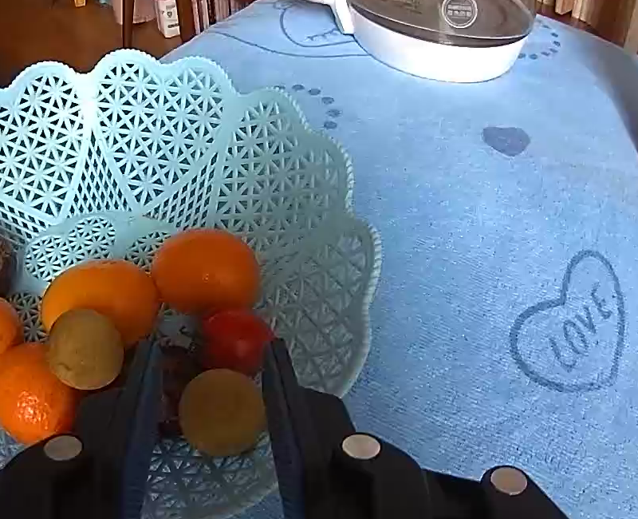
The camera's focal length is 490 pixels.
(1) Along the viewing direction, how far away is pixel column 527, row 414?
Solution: 7.0 inches.
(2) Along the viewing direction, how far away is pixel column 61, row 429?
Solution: 5.3 inches.
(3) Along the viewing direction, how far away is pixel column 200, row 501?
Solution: 4.6 inches.
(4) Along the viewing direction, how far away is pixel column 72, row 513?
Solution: 2.5 inches.
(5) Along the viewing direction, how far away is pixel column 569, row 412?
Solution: 7.0 inches.
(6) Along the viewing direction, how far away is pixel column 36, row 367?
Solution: 5.3 inches.
